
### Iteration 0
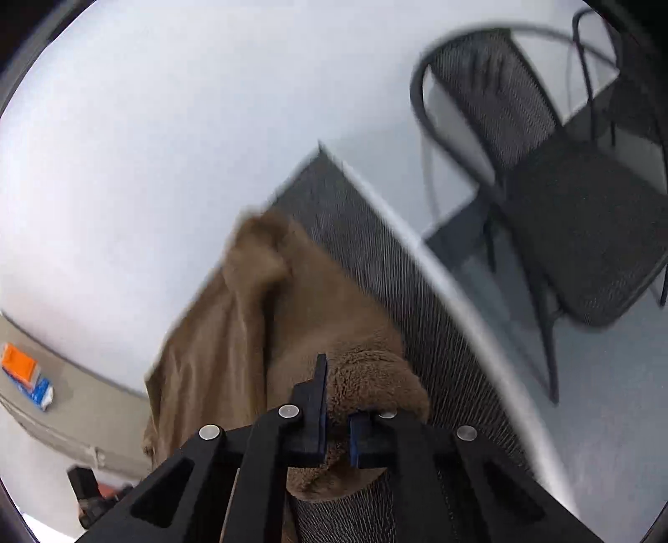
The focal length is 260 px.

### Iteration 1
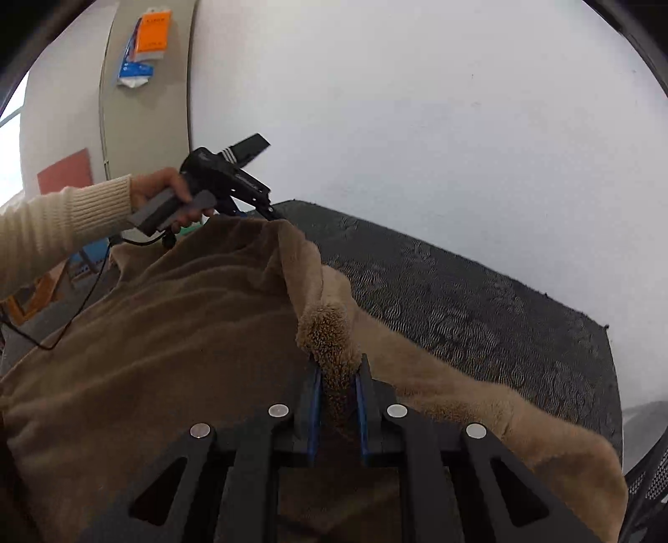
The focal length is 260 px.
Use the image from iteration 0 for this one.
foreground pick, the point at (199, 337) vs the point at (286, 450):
point at (286, 450)
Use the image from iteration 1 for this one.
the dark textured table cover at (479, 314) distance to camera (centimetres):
31
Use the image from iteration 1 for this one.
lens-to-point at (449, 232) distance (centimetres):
42
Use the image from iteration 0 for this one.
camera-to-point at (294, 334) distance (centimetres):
25
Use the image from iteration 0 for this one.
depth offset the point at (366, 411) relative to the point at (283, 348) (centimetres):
-17
